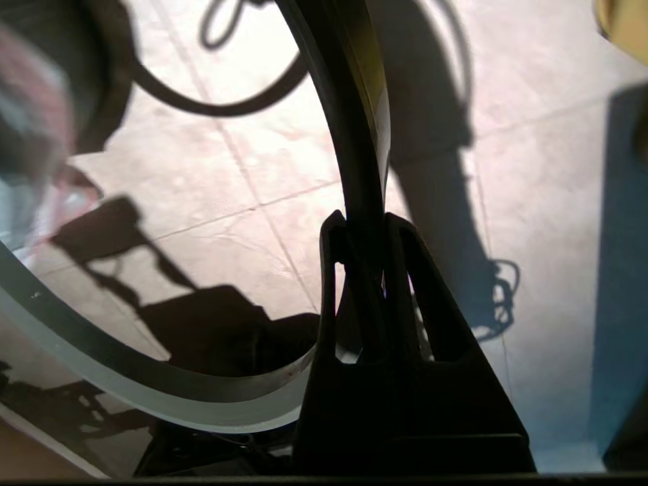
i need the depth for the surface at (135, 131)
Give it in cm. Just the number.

55.7

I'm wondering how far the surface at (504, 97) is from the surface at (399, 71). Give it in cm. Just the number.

14.0

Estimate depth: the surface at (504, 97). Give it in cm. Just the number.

53.8

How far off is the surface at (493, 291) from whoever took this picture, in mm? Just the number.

738

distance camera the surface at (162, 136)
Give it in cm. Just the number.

56.2

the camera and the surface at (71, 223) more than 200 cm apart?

no

